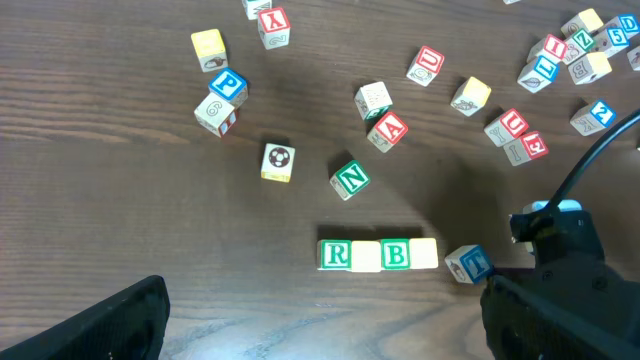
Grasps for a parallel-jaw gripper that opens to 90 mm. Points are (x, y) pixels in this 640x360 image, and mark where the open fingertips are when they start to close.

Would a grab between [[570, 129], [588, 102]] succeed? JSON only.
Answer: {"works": true}

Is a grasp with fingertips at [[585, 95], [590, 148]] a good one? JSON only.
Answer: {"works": true}

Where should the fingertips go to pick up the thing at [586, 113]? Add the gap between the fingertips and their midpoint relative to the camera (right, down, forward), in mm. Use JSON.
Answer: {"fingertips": [[570, 107], [600, 134]], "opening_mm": 53, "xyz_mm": [356, -80, 434]}

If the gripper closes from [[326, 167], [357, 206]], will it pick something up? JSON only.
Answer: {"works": true}

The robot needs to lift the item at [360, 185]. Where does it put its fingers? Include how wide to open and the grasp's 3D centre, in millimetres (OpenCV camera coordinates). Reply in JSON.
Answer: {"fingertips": [[335, 164], [359, 201]], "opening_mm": 49, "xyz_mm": [28, 3, 359]}

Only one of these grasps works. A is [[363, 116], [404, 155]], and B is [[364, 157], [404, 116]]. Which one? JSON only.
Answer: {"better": "B", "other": "blocked"}

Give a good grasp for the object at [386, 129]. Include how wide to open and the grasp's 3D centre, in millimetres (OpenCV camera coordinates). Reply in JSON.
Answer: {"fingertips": [[355, 147], [410, 125]], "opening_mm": 76, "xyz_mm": [72, -52, 380]}

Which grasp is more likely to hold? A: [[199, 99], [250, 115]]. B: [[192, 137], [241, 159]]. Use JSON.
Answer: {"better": "A", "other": "slips"}

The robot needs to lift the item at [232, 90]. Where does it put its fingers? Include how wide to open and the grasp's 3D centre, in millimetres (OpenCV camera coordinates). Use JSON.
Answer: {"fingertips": [[200, 97], [248, 116]], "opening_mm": 56, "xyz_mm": [-107, -81, 357]}

